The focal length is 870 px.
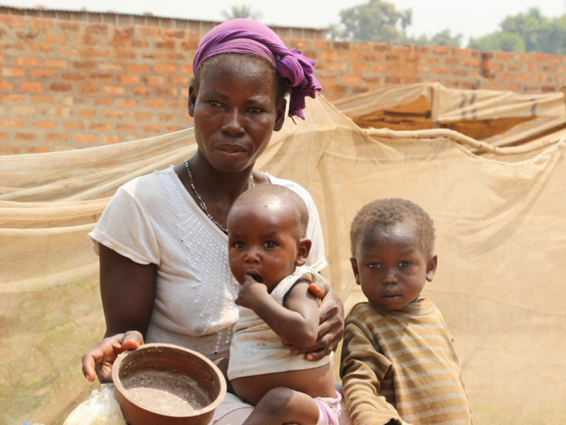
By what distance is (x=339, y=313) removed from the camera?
2295mm

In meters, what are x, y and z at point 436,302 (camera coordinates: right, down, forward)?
(0.80, 0.47, 4.51)

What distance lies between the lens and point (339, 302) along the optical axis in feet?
7.61

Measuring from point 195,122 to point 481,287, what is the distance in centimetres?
284

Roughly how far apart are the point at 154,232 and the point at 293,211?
0.37 meters

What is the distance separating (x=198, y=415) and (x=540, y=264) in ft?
12.2

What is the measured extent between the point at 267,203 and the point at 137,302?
42 cm

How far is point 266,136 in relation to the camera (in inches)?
93.9

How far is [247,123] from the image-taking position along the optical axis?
2320 mm

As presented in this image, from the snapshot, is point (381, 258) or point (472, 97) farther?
point (472, 97)

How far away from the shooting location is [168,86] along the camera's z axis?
7864mm

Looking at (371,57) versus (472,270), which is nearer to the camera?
(472,270)

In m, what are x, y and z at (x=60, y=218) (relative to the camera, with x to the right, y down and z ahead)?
(-0.80, 0.02, 3.12)

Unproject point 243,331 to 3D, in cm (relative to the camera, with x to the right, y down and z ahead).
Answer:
(-10, 30, 221)

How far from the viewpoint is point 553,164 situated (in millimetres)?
5327

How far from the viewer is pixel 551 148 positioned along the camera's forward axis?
5358 mm

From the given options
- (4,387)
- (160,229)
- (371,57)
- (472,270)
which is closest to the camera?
(160,229)

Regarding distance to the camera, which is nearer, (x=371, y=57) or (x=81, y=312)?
(x=81, y=312)

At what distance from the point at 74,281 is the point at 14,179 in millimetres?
440

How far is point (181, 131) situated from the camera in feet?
11.6

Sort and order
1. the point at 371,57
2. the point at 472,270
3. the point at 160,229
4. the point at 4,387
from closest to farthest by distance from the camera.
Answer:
the point at 160,229 → the point at 4,387 → the point at 472,270 → the point at 371,57

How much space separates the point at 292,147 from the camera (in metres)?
3.79

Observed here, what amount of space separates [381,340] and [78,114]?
5589 millimetres
